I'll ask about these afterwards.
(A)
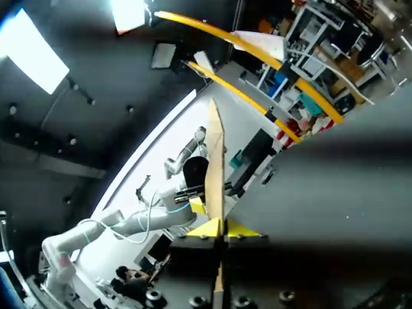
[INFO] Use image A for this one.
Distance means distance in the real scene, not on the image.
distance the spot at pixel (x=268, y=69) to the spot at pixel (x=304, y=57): 81 centimetres
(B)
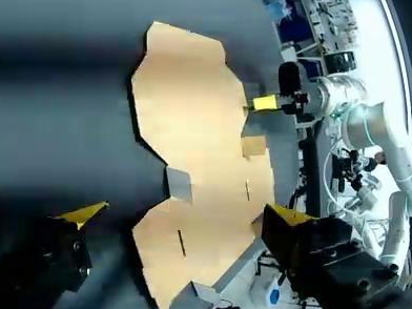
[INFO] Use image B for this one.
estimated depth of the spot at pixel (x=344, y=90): 45 centimetres
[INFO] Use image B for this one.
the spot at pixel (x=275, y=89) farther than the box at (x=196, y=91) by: 31 centimetres
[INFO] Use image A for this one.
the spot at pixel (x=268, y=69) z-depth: 252 centimetres
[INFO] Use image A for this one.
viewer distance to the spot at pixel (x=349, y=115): 147 centimetres
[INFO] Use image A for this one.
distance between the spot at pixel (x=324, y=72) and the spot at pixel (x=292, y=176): 261 centimetres
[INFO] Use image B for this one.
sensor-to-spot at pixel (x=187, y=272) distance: 28 centimetres
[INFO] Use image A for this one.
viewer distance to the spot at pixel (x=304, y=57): 180 centimetres
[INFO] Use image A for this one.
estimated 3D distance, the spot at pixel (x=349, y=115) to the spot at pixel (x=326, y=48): 100 centimetres
